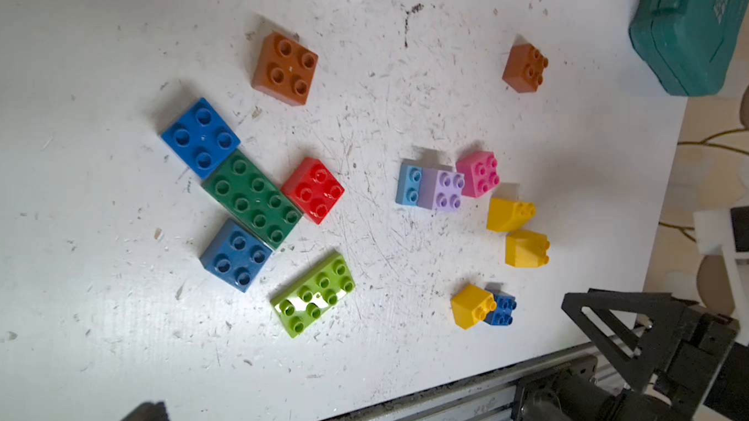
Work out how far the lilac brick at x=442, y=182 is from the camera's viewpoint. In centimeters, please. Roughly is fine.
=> 29 cm or so.
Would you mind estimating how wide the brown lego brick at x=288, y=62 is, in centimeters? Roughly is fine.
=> I'd put it at 3 cm.
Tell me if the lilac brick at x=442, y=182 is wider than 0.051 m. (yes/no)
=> No.
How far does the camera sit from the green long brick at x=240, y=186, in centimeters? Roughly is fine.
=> Roughly 23 cm.
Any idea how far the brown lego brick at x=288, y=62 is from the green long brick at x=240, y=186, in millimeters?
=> Somewhere around 78 mm.
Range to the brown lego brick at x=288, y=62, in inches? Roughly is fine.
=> 9 in.
